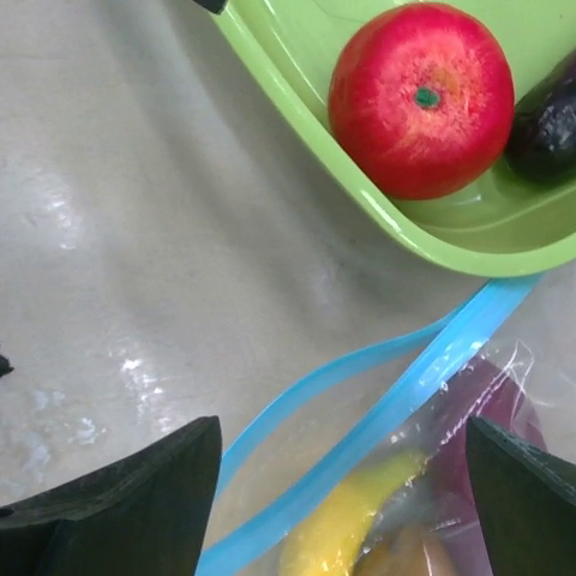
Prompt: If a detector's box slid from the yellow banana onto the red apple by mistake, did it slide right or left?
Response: right

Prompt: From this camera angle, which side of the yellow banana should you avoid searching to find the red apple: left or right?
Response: left

